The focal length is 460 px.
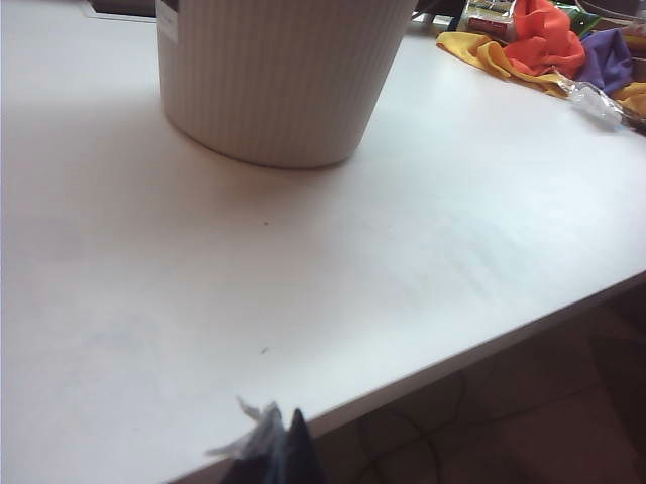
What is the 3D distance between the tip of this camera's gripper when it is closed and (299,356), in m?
0.157

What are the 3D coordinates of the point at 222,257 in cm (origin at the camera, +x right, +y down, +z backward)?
(-7.0, 0.9, -29.3)

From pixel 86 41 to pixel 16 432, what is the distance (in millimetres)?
436

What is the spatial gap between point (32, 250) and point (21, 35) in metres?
0.324

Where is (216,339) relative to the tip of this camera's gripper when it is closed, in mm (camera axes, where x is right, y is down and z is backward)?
(-52, 13, -150)

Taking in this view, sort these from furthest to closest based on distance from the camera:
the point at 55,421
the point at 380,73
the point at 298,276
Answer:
1. the point at 380,73
2. the point at 298,276
3. the point at 55,421

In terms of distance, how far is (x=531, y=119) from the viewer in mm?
672

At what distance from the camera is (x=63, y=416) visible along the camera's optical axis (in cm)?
19.5

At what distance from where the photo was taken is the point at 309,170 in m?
0.403

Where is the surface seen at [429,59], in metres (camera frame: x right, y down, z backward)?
(0.166, -0.312, -0.781)

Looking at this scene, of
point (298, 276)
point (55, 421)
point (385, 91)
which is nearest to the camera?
point (55, 421)

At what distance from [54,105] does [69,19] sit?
21.0 centimetres

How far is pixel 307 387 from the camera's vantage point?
9.33 inches

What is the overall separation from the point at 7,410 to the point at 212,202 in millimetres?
181

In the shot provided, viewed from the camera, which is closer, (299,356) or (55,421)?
(55,421)

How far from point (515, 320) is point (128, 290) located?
25.0cm

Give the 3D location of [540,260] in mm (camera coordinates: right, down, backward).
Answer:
(176, 15, -388)

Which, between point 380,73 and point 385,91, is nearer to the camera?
point 380,73

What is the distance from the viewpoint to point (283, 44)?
0.315 metres

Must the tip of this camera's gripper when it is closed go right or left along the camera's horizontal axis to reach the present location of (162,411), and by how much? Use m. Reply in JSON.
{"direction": "left", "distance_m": 0.067}

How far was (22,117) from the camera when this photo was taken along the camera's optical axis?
0.353m

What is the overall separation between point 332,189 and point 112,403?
0.241 meters

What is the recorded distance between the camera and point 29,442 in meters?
0.184

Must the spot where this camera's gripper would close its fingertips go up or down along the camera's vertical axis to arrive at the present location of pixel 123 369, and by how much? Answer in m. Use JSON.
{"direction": "down", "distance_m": 0.022}

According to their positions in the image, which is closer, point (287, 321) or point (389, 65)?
point (287, 321)

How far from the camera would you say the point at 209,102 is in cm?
35.8

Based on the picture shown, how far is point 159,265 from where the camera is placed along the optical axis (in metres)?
0.274
